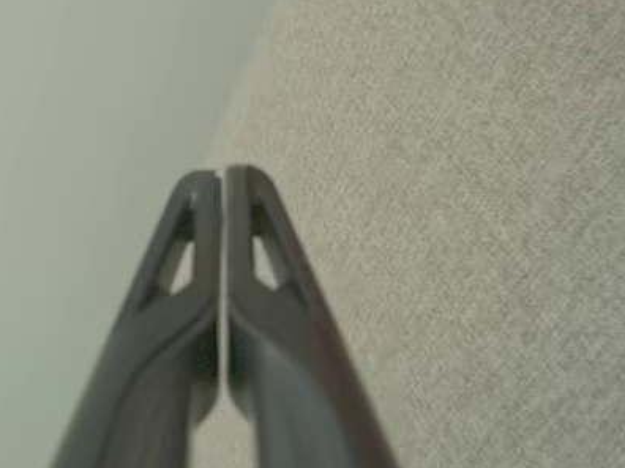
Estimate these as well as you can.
Give me the range from the camera to the point at (256,338).
[1] 3.0 in [2] 6.2 in [3] 1.5 in [4] 12.9 in
1
Find the distance between the point at (29,41) and the camera.
[1] 13.7 in [2] 27.6 in
2
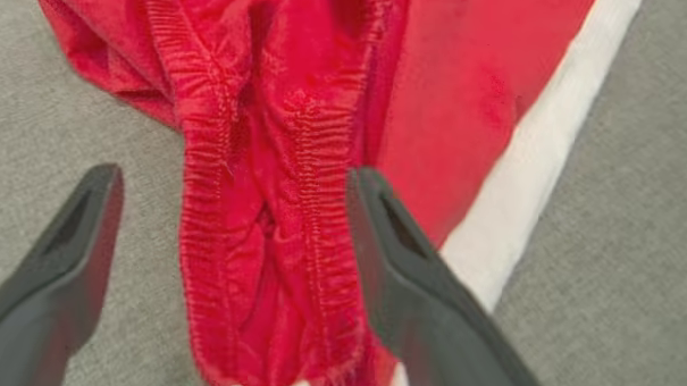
Give me the range from the camera to the point at (596,372).
[1] 7.6 in [2] 13.8 in [3] 4.2 in [4] 2.3 in
1
Find the distance between the point at (225,343) and the camera.
[1] 5.9 in [2] 10.7 in
1
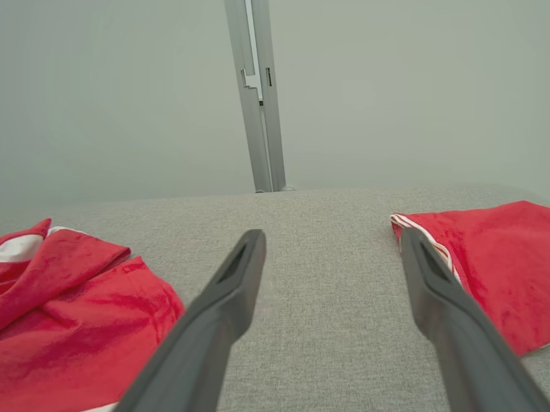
Give me the range from the camera to the point at (355,203).
[1] 16.7 in [2] 77.8 in [3] 36.0 in
1
Find the distance between the point at (433,293) and the camera.
[1] 2.9 in [2] 1.6 in
1
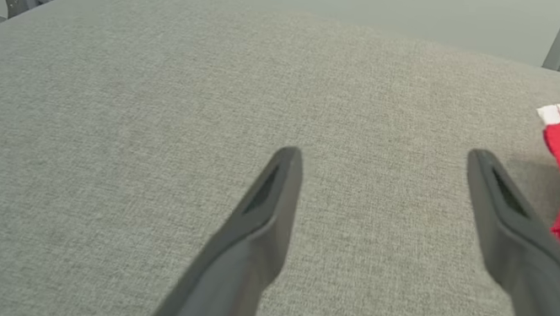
Give me the range from the camera to the point at (401,96).
[1] 7.8 in [2] 12.1 in [3] 5.1 in [4] 18.8 in
2
Find the distance between the point at (539,59) and the camera.
[1] 41.4 in [2] 25.9 in
2
